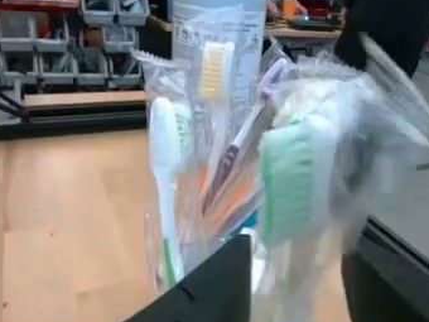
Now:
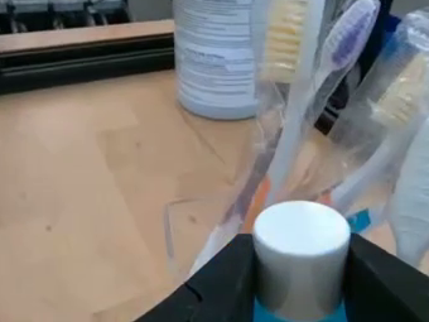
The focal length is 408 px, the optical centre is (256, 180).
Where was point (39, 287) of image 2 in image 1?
[39, 272]
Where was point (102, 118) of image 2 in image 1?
[107, 159]
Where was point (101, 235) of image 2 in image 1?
[93, 241]
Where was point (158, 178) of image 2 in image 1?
[146, 204]
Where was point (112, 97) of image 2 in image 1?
[117, 145]
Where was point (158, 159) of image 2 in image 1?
[148, 191]
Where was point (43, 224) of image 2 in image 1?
[48, 230]
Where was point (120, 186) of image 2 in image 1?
[114, 208]
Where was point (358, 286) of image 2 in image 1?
on the gripper
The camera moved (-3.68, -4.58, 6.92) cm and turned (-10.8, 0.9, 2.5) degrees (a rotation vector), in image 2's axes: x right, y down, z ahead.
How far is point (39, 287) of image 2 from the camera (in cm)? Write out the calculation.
In image 1: (39, 272)
Lens distortion: small
Corrected for the turn = (39, 272) rotated by (10.8, -0.9, -2.5) degrees = (39, 203)
Shift in y = 203 - 287 = -84 px
Pixels from centre = 203 - 180 = 23 px
Depth = (focal length · move down - pixels from centre · move ahead) / shift = (408 · (-4.58) - 23 · 6.92) / (-84) = (-1868.64 - 159.16) / (-84) = -2027.8 / (-84) = 24.1 cm
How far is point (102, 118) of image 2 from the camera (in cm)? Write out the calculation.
In image 1: (107, 159)
Lens distortion: small
Corrected for the turn = (107, 159) rotated by (10.8, -0.9, -2.5) degrees = (93, 87)
Shift in y = 87 - 118 = -31 px
Pixels from centre = 87 - 180 = -93 px
Depth = (focal length · move down - pixels from centre · move ahead) / shift = (408 · (-4.58) - (-93) · 6.92) / (-31) = (-1868.64 - (-643.56)) / (-31) = -1225.08 / (-31) = 39.5 cm
